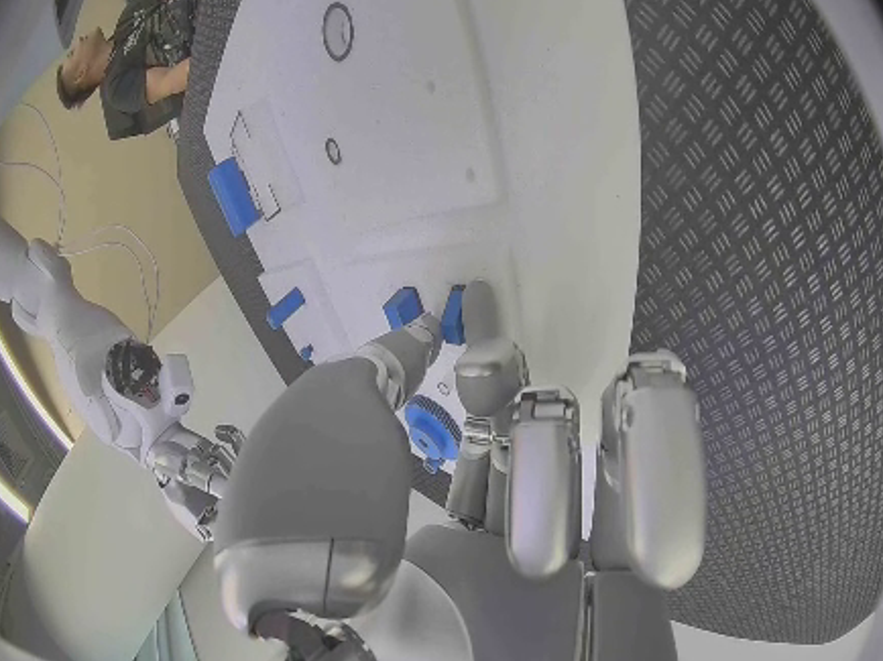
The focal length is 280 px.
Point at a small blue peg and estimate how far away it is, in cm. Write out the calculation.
Pixel: (407, 306)
Opposite edges: (389, 322), (417, 294)
Apparent span = √((417 - 389)² + (322 - 294)²) = 40 px
Actual span ≈ 2.0 cm
Depth = focal length · actual span / apparent span = 280 · 2.0 / 40 = 14.0 cm
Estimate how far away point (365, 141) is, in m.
0.12
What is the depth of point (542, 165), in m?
0.08
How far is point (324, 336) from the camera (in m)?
0.25
